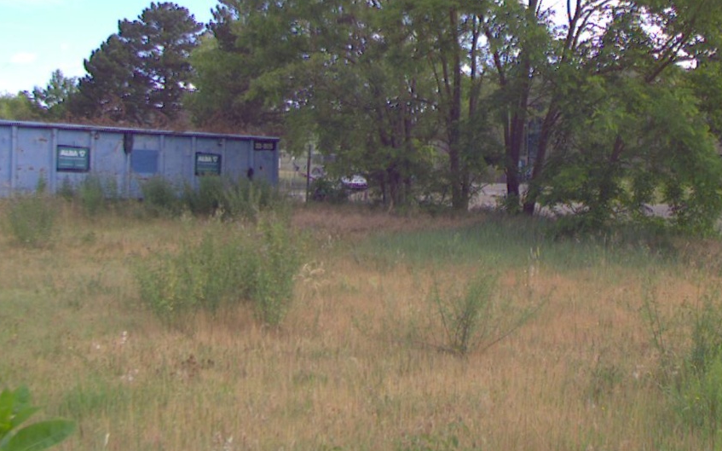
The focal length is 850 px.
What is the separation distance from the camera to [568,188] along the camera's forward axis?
14965 millimetres

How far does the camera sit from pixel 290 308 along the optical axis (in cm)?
760

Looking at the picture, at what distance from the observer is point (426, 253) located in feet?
37.9

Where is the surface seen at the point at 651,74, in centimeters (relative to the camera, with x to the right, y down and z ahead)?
(485, -242, 1380)

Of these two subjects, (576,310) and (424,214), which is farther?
(424,214)

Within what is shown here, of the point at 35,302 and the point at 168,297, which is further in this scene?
the point at 35,302

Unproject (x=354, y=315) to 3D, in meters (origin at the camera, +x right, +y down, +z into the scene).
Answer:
(-0.05, 0.78, 7.76)

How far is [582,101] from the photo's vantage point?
14069 mm

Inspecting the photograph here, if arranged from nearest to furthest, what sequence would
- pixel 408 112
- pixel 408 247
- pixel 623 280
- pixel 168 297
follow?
1. pixel 168 297
2. pixel 623 280
3. pixel 408 247
4. pixel 408 112

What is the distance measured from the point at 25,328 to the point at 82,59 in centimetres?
7515

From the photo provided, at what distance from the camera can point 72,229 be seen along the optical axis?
13.1 m

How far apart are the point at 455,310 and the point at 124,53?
75.3 metres

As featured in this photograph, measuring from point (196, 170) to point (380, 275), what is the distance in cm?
930

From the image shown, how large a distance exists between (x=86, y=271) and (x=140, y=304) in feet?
9.27

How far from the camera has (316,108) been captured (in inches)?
597

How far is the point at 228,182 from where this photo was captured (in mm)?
16386

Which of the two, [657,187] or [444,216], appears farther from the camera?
[444,216]

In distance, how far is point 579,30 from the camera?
17.7 meters

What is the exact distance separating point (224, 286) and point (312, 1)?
7897mm

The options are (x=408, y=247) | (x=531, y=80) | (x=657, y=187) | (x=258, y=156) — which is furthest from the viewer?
(x=258, y=156)

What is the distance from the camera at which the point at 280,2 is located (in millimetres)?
15475

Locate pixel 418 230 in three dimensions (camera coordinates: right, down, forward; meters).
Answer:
(0.91, 0.06, 13.14)

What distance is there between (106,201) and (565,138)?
8501mm
